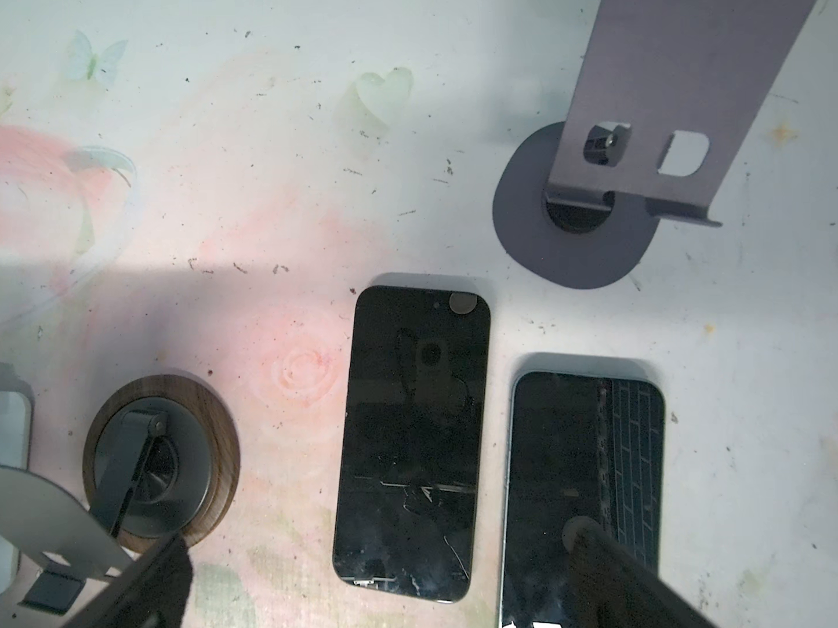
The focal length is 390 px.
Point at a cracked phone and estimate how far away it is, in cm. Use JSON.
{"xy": [409, 443], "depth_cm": 20.8}
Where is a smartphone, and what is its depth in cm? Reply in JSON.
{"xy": [592, 472], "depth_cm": 19.5}
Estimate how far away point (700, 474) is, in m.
0.20
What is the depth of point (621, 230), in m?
0.21
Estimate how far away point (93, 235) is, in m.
0.25
